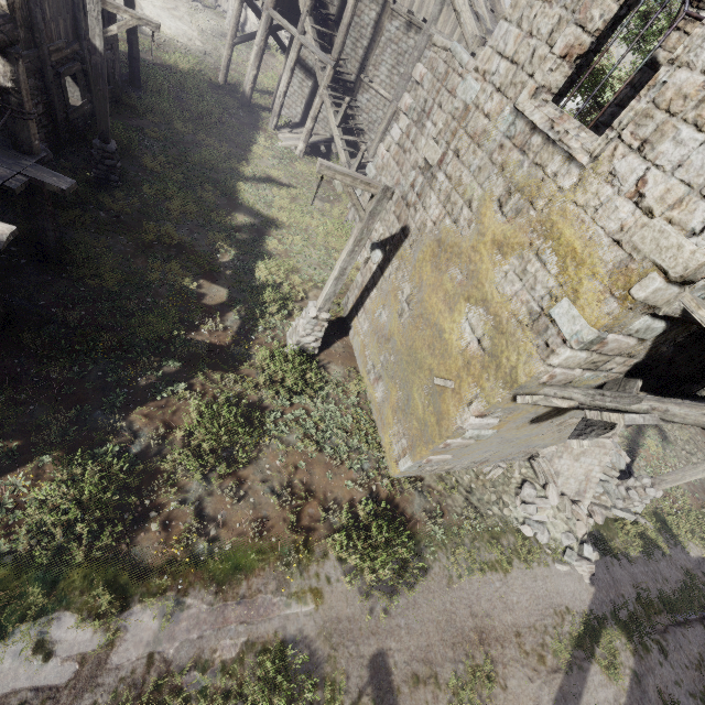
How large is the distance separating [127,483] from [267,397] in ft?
11.1

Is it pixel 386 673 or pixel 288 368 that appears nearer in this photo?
pixel 386 673

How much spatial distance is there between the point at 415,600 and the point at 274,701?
9.66 feet

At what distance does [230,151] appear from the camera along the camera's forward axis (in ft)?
53.1

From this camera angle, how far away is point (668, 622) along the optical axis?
8594mm

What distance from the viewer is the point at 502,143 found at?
20.8 ft

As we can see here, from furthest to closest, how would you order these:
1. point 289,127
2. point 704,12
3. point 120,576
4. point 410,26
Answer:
point 289,127, point 410,26, point 704,12, point 120,576

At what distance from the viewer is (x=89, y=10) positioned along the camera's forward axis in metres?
8.52

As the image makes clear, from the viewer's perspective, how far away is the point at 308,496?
755cm

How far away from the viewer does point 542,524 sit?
8.87 metres

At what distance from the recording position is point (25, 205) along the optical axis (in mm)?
9547

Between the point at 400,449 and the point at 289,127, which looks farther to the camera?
the point at 289,127

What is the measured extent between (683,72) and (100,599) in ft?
34.0

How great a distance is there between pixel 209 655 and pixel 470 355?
6.45 metres

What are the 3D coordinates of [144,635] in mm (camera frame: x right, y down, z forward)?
(-3090, 4205, 5246)

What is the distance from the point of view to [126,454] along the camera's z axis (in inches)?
255

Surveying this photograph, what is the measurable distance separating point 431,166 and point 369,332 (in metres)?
4.36

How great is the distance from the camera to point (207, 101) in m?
17.4

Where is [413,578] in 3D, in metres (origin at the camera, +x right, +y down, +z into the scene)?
(1.24, 4.61, 7.18)

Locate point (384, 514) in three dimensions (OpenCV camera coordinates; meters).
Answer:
(0.71, 3.55, 7.69)

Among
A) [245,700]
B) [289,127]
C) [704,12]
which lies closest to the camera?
[245,700]

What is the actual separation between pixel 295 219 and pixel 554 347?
12.2 meters

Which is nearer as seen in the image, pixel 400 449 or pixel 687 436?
pixel 400 449
